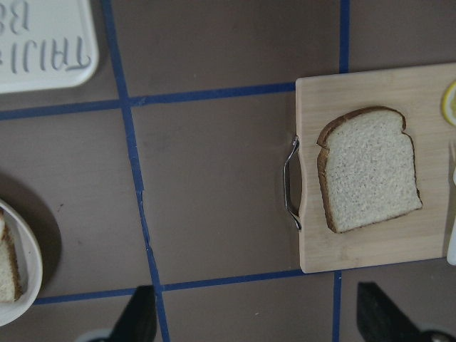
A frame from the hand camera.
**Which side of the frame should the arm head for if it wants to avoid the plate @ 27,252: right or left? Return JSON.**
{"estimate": "right"}

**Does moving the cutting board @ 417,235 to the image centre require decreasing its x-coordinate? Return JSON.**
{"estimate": "yes"}

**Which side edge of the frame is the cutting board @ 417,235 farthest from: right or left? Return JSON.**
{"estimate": "left"}

